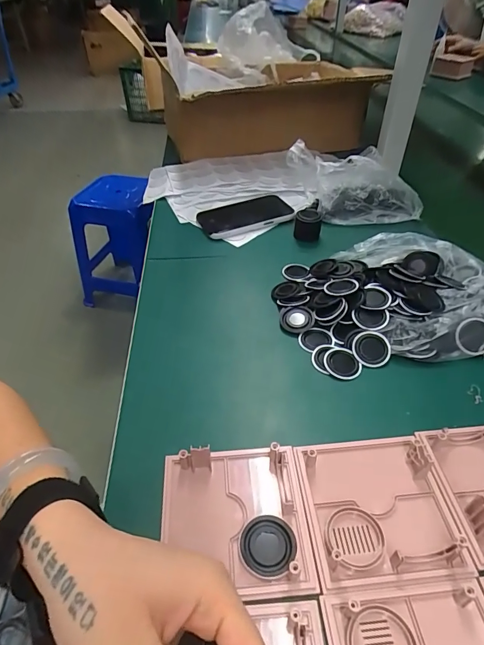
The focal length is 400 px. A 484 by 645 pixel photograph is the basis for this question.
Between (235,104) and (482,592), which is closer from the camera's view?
(482,592)

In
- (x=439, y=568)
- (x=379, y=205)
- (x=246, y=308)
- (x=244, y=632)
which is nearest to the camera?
(x=244, y=632)

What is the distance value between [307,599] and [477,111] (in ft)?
6.023

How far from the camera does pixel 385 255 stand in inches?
21.07

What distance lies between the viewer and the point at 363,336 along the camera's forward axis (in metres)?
0.428

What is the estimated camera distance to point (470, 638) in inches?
9.70

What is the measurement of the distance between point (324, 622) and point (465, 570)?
0.104 metres

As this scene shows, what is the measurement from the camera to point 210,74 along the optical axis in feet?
3.084

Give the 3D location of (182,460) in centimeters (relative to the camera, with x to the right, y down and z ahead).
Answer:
(-4.9, 11.5, 33.1)

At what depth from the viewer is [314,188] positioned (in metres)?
0.690

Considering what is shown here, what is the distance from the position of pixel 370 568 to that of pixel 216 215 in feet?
1.727

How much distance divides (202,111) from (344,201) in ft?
1.411

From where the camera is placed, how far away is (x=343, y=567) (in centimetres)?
27.4

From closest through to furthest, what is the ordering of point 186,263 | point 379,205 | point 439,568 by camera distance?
point 439,568
point 186,263
point 379,205

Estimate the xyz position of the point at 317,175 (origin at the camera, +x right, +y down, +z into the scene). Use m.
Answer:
(0.128, -0.247, 0.669)

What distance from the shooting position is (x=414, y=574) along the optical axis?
0.889 feet

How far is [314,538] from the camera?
28.9 cm

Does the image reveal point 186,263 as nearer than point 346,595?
No

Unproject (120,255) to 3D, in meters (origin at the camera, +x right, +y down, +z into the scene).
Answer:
(-0.554, -0.305, 1.804)

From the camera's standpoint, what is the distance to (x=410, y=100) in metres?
0.636

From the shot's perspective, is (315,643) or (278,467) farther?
(278,467)

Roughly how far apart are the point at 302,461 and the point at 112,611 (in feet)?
0.645

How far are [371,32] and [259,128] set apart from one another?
6.543 ft
